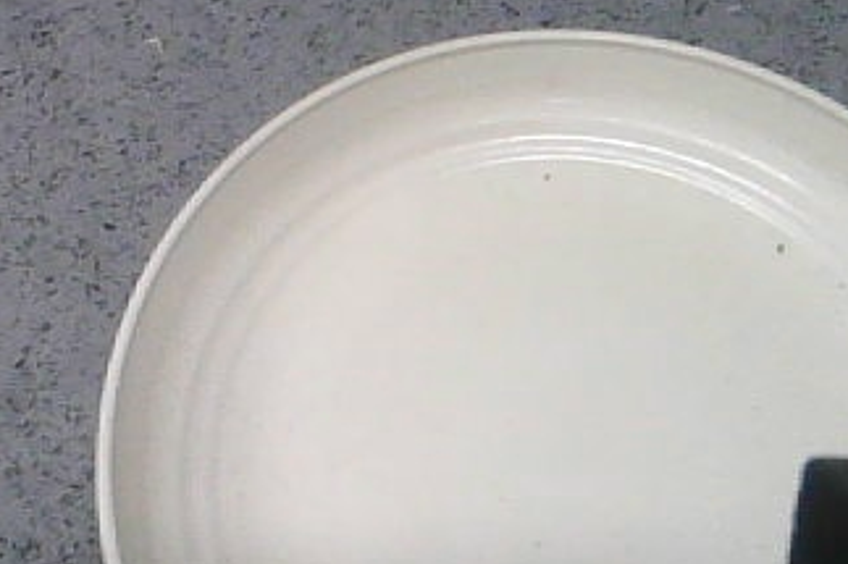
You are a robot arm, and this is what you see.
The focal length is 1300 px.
Query: How far to the left or right of where the gripper is pointing is the white plate?
Result: right 2.6 centimeters
Query: Along the tool's pointing axis, how far past the tip is the white plate?
Result: around 15.7 centimeters
